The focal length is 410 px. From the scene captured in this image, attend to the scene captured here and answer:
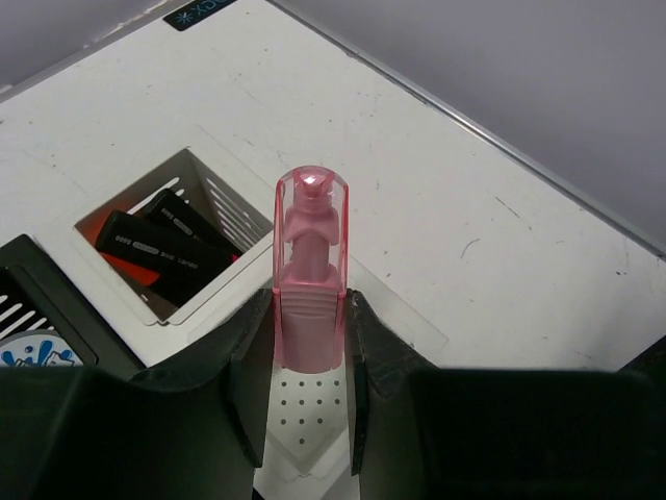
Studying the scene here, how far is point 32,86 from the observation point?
16.32 inches

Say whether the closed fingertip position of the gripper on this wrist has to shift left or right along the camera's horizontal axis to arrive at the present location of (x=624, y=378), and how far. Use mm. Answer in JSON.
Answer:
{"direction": "right", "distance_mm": 30}

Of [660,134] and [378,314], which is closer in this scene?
[378,314]

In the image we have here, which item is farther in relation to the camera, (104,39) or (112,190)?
(104,39)

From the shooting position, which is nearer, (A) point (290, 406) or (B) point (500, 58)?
(A) point (290, 406)

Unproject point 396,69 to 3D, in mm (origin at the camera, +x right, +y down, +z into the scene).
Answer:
(90, -231, 509)

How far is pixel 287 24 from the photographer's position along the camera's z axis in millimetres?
484

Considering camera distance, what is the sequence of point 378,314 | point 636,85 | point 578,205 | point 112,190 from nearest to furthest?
point 378,314 → point 112,190 → point 636,85 → point 578,205

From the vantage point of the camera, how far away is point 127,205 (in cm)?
22.7

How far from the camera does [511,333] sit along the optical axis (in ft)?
1.106

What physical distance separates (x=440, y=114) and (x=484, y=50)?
2.96 inches

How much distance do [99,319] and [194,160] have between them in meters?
0.103

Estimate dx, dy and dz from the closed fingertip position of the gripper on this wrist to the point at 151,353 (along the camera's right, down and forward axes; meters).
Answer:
(-0.073, 0.028, 0.035)

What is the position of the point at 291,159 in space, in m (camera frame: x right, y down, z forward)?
(-0.032, -0.091, 0.397)

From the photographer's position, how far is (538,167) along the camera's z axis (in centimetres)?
44.4

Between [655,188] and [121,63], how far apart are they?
56.7cm

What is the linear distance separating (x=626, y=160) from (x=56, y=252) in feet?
1.593

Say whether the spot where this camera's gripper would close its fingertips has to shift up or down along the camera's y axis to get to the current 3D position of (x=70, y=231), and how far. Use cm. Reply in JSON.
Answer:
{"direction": "up", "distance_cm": 2.8}

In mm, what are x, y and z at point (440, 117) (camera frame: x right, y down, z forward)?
(124, -147, 438)

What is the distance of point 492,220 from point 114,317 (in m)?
0.328

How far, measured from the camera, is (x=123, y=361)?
182 mm

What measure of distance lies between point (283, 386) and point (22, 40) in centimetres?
44.4

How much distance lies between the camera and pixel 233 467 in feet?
0.253

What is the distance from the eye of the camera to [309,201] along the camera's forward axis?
0.410ft

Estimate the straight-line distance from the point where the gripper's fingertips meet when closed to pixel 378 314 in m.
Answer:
0.060

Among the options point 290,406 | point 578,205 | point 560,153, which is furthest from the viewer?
point 560,153

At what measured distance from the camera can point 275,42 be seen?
46.9 centimetres
